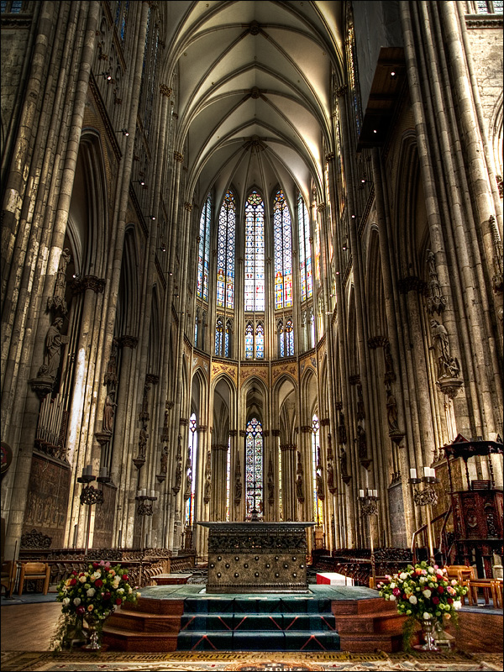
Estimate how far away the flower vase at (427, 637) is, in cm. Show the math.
Edges: (426, 619), (426, 651)
Physical span ≈ 34.8 cm
Span in the image = 651 − 619 = 32 px
Focal length ≈ 570 px
Depth = focal length × physical span / span in the image = 570 × 34.8 / 32 = 619.9 cm
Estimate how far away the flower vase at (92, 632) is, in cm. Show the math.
Edges: (93, 614), (88, 650)
Physical span ≈ 40.3 cm
Span in the image = √((93 − 88)² + (650 − 614)²) = 36 px
Depth = focal length × physical span / span in the image = 570 × 40.3 / 36 = 638.1 cm
